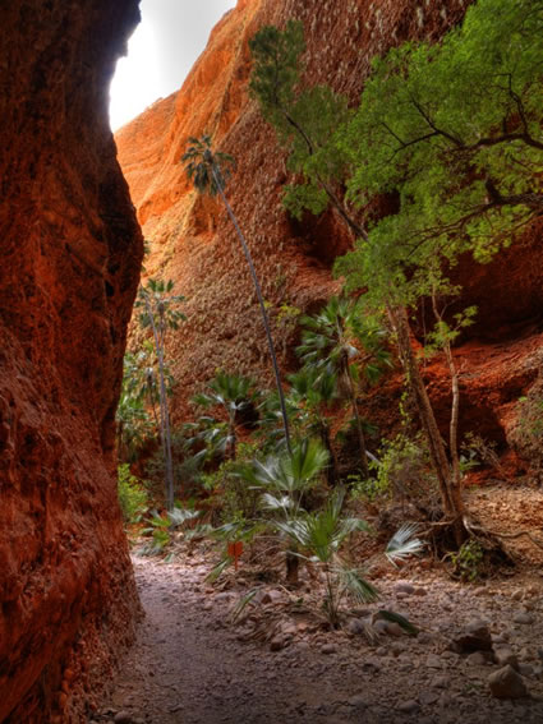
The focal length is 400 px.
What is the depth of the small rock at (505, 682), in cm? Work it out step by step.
Endpoints: (488, 685), (526, 685)
Real size ≈ 27.5 cm
Apparent size = 526 − 488 = 38 px
Distance = focal length × real size ÷ apparent size = 400 × 27.5 ÷ 38 = 289.5 cm
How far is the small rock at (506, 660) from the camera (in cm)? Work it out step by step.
Endpoints: (495, 659), (518, 659)
Real size ≈ 18.8 cm
Apparent size = 518 − 495 = 23 px
Distance = focal length × real size ÷ apparent size = 400 × 18.8 ÷ 23 = 327.0 cm
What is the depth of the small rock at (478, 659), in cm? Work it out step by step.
Endpoints: (466, 660), (492, 660)
Real size ≈ 23.0 cm
Apparent size = 492 − 466 = 26 px
Distance = focal length × real size ÷ apparent size = 400 × 23.0 ÷ 26 = 353.8 cm
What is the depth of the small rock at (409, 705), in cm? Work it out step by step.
Endpoints: (397, 709), (419, 703)
Real size ≈ 16.3 cm
Apparent size = √((419 − 397)² + (709 − 703)²) = 23 px
Distance = focal length × real size ÷ apparent size = 400 × 16.3 ÷ 23 = 283.5 cm
